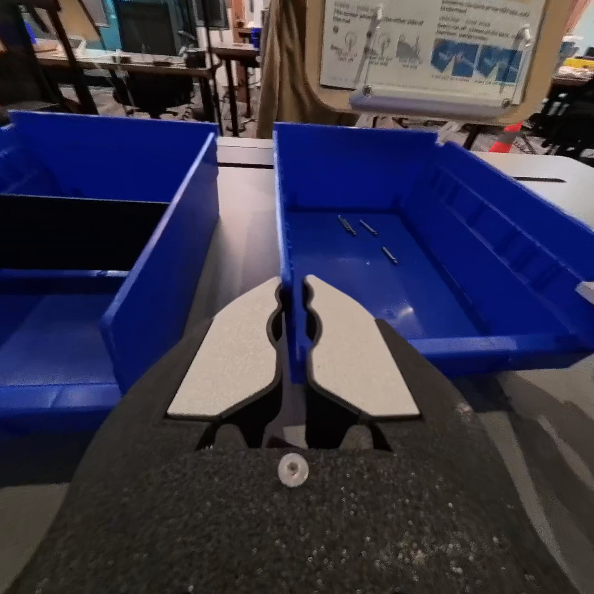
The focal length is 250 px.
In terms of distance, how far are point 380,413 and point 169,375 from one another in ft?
0.195

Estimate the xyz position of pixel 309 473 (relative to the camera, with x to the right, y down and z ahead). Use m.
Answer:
(0.003, 0.035, 0.049)

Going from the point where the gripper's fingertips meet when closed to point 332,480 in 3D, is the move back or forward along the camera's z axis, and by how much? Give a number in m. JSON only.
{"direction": "back", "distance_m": 0.096}

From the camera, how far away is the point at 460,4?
307 mm

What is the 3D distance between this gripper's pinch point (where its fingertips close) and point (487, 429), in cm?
17.1

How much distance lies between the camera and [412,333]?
22.6cm

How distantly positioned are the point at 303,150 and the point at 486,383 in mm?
309

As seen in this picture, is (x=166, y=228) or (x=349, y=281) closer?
(x=166, y=228)

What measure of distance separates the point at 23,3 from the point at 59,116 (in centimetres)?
92.0

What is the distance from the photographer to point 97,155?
0.940 feet

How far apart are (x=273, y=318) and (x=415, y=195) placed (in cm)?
33.8

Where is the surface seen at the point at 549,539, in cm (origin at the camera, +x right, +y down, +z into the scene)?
(13.9, 13.3, 13.7)

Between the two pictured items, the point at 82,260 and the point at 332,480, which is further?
the point at 82,260

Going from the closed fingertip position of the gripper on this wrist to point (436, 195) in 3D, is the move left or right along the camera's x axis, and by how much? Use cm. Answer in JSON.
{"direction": "right", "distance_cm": 17.3}

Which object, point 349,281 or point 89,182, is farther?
point 89,182

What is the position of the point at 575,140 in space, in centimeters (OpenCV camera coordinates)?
(237.5, -133.3, 212.5)

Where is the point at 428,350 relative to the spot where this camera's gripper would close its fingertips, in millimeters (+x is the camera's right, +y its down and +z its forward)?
(81, 42, 7)

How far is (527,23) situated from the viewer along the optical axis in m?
0.320

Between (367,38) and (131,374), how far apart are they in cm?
43.8

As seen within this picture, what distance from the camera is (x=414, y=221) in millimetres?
346

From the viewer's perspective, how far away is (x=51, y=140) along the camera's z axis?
273 millimetres

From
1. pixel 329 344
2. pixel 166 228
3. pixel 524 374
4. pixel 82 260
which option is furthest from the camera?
pixel 82 260

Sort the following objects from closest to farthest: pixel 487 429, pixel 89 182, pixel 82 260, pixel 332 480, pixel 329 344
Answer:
1. pixel 332 480
2. pixel 329 344
3. pixel 487 429
4. pixel 82 260
5. pixel 89 182

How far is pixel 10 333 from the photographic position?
0.198 meters

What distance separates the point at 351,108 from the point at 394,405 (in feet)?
1.271

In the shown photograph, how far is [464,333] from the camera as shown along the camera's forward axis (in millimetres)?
228

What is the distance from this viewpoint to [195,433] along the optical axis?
59 millimetres
